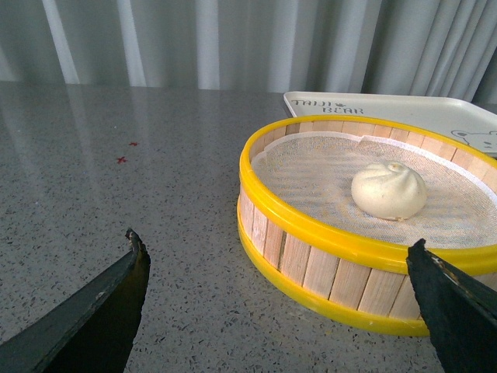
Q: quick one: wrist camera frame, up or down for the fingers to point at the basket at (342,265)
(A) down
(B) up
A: A
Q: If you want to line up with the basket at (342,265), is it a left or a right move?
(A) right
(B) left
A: A
